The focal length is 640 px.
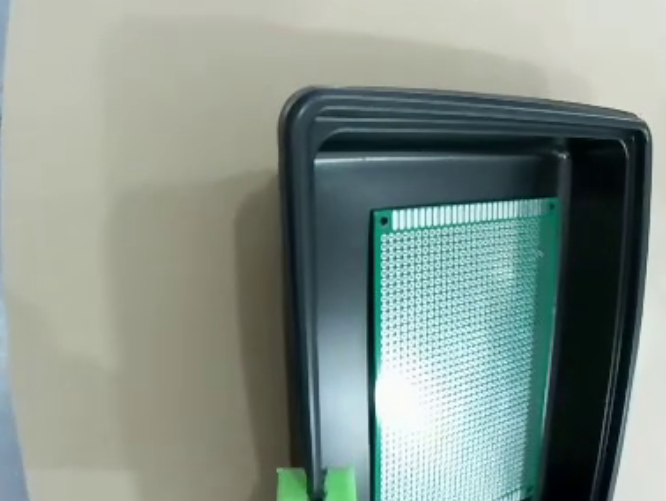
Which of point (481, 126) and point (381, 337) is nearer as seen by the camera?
point (481, 126)

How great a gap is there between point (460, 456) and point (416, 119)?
4.58 inches

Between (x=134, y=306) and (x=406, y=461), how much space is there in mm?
94

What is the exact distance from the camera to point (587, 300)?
213 mm

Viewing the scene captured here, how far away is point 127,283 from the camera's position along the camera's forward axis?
151 mm

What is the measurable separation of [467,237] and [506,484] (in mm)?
98

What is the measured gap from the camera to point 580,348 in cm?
21.6

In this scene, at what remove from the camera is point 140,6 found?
0.464ft

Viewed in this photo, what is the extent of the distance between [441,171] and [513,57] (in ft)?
0.177

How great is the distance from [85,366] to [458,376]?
0.110 meters

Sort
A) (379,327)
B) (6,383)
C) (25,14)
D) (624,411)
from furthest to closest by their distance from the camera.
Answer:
(6,383)
(624,411)
(379,327)
(25,14)

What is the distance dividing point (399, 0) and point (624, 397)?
15.3cm

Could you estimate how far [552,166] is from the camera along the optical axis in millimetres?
210

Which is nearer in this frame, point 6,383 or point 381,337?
point 381,337

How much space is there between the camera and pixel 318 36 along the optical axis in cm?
16.5

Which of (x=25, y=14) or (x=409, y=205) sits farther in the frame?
(x=409, y=205)

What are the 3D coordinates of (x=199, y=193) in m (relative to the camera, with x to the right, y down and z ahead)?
(-0.033, -0.015, 0.157)

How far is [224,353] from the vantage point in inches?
6.56

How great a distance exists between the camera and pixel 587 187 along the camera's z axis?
20.8cm

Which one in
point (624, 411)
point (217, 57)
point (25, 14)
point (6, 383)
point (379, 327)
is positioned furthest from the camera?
point (6, 383)

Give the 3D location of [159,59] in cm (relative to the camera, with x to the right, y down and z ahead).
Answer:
(-4.2, -4.7, 14.6)

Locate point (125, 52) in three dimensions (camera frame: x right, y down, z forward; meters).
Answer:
(-0.049, -0.048, 0.142)

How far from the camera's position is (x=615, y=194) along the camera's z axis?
0.653 ft
